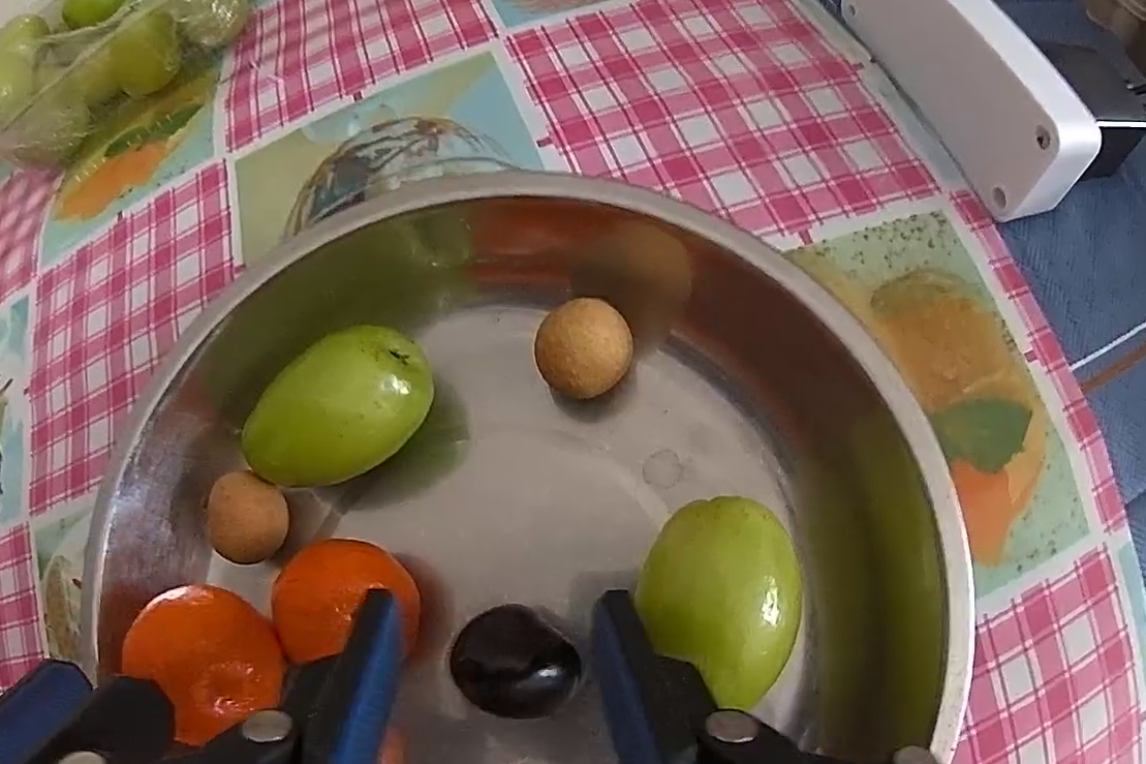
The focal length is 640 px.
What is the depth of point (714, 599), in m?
0.12
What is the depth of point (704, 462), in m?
0.16
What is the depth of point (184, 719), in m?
0.13
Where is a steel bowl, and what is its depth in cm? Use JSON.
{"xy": [757, 389], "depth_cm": 15.5}
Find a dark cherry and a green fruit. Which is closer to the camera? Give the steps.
Dark cherry: pixel (517, 665), depth ≈ 11.9 cm
Green fruit: pixel (355, 394), depth ≈ 15.5 cm
Comparison: 11.9 < 15.5
Answer: dark cherry
